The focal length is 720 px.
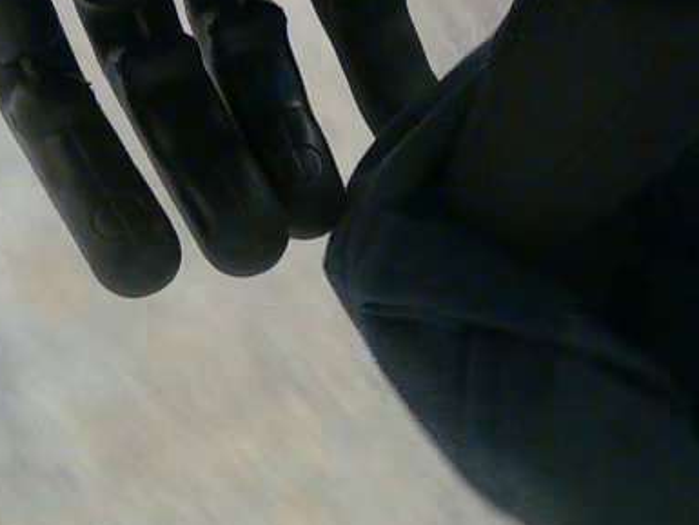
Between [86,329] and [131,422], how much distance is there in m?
0.08

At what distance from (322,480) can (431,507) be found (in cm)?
8.6

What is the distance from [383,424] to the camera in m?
0.55

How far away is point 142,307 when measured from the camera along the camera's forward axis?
0.55 m

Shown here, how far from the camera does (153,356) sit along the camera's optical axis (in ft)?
1.80

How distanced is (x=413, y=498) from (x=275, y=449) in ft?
0.37

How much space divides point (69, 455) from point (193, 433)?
0.321ft

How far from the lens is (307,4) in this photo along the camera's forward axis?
0.57 m

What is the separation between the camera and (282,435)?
1.792 ft

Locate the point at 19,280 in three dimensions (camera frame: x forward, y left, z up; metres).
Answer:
(0.549, 0.260, -0.014)

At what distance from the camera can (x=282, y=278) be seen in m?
0.55

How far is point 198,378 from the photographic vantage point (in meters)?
0.55

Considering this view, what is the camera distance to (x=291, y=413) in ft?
1.80

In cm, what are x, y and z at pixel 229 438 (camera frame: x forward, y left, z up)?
(54.5, 9.3, -13.6)

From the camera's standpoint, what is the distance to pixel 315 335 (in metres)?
0.55

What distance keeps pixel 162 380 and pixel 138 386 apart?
0.062 feet

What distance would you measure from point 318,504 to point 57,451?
0.21m

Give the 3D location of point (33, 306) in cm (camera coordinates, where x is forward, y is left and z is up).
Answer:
(54.8, 24.8, -3.4)
